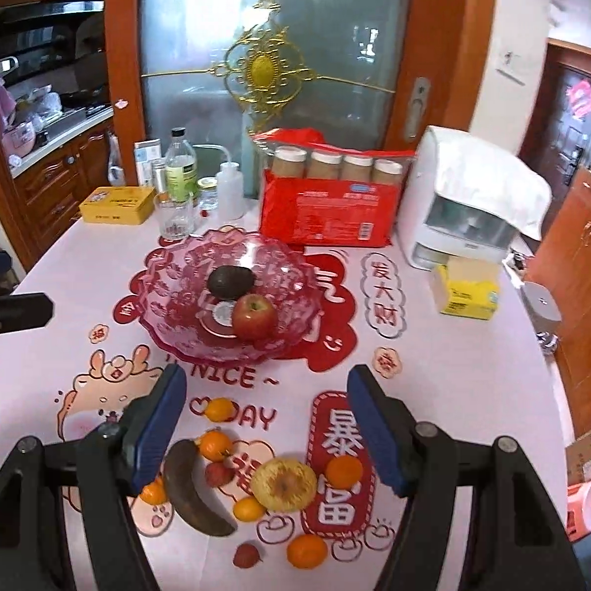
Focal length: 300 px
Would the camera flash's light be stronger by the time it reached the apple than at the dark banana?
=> no
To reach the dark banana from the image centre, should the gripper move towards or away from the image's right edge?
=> away from
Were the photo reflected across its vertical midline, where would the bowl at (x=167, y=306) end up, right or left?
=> right
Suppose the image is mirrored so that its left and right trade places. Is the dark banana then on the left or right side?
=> right
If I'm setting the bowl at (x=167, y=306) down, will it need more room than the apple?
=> yes
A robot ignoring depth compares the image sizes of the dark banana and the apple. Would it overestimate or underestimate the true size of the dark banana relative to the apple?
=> overestimate
